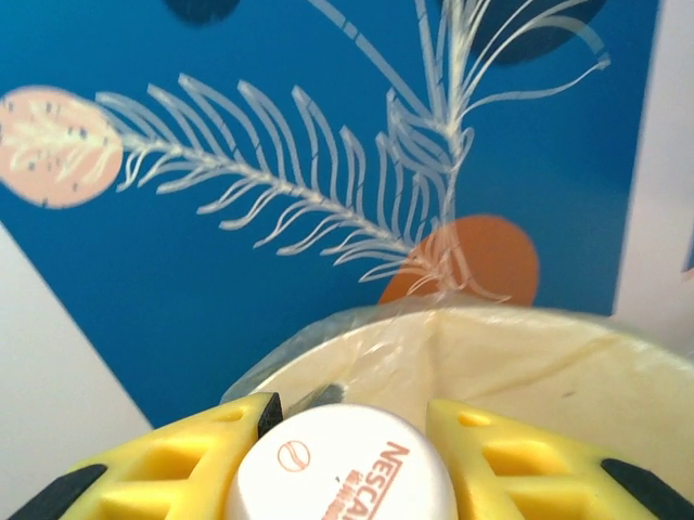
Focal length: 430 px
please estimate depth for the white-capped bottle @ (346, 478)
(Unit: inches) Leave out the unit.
2.3
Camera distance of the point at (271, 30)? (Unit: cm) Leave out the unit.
19.6
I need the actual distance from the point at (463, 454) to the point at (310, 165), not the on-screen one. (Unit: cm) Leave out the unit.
18.7
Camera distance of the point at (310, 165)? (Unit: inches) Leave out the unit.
9.1
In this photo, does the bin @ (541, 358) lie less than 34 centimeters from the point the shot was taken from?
yes
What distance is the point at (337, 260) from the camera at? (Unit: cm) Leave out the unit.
26.4
